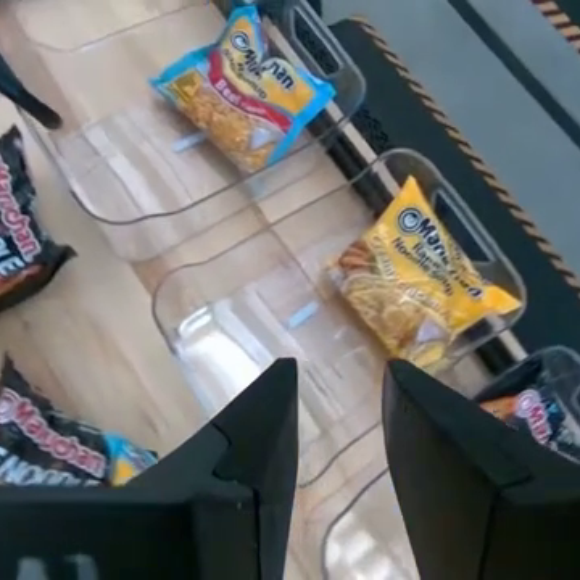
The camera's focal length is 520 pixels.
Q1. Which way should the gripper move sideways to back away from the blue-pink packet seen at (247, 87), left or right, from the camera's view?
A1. right

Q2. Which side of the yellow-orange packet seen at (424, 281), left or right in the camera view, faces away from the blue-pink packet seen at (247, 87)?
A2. right

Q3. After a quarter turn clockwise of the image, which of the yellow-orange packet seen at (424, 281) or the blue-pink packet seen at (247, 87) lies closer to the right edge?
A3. the blue-pink packet

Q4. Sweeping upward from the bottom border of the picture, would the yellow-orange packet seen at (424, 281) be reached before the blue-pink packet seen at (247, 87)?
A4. yes

